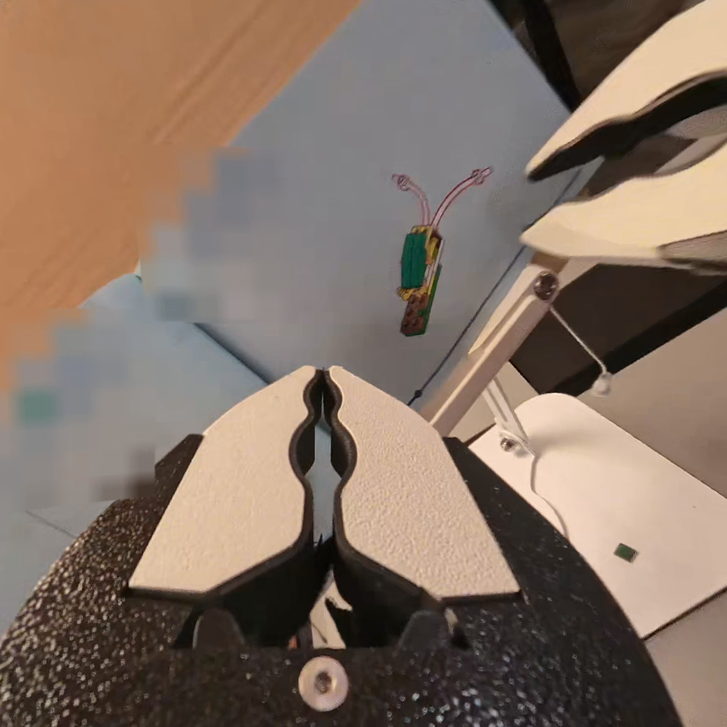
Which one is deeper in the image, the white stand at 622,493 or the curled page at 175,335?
The white stand.
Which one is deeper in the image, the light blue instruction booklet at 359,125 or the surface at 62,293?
The light blue instruction booklet at 359,125.
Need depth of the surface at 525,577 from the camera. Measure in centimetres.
~6.6 cm.
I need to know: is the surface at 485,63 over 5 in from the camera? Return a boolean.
True
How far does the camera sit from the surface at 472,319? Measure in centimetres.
~18.7 cm.
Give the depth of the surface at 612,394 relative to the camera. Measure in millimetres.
~323 mm.
